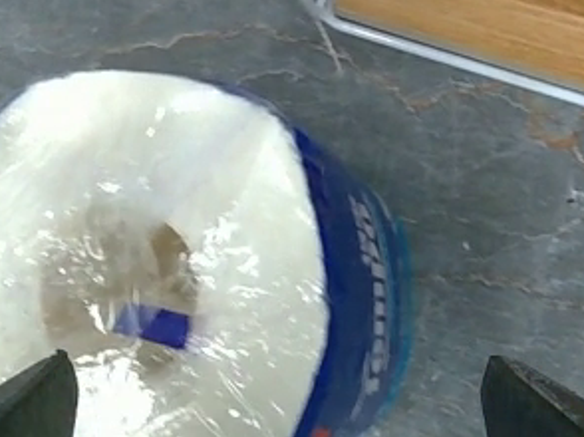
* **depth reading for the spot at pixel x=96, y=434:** 169 millimetres
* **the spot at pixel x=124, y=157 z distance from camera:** 176 millimetres
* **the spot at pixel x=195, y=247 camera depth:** 168 millimetres
